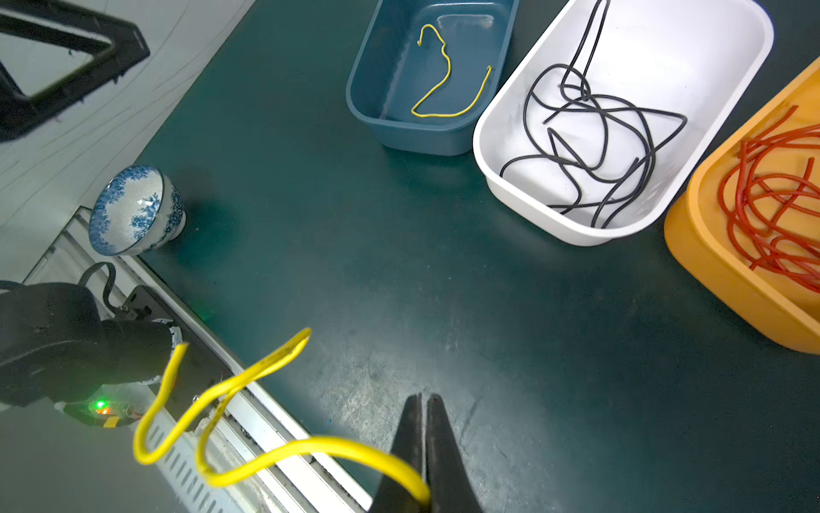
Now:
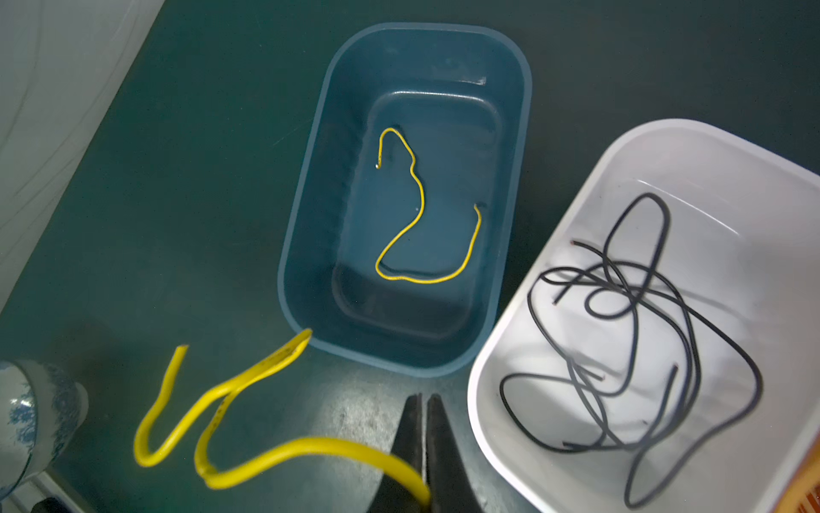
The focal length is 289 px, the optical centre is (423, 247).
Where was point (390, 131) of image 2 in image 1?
[428, 26]
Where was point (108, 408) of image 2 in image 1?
[199, 223]
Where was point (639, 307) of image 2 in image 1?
[609, 122]
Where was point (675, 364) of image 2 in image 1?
[636, 159]
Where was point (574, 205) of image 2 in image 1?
[553, 23]
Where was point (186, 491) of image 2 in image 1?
[251, 274]
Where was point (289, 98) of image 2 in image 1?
[356, 18]
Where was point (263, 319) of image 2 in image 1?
[322, 156]
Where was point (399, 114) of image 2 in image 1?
[436, 18]
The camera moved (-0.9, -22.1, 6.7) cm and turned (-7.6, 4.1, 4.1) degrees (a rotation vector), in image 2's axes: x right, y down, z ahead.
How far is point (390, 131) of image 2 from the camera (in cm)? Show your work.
In image 1: (428, 26)
Lens distortion: small, but non-square pixels can throw off triangulation
Estimated depth ≈ 28.8 cm
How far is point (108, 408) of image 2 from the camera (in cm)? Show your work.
In image 1: (199, 223)
Lens distortion: small, but non-square pixels can throw off triangulation
Estimated depth ≈ 30.9 cm
